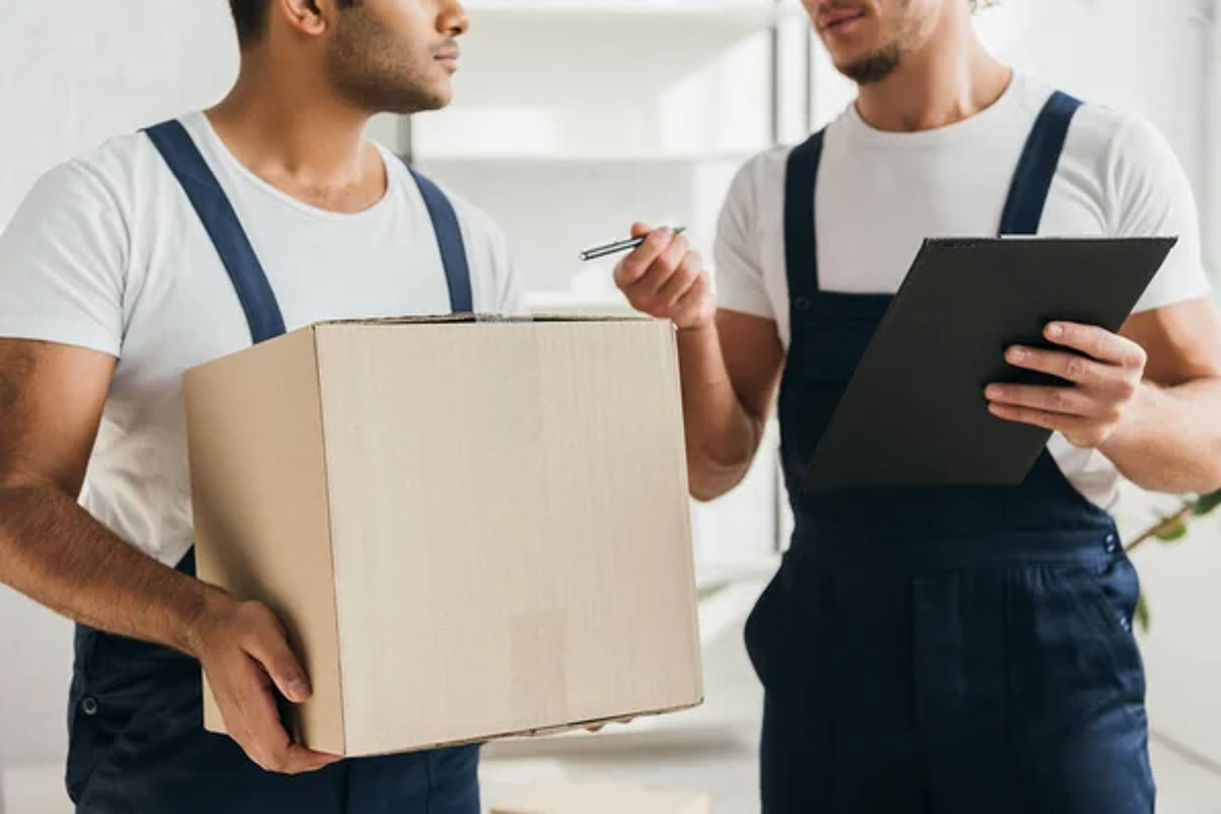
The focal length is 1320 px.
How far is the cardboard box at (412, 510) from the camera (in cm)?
85.8
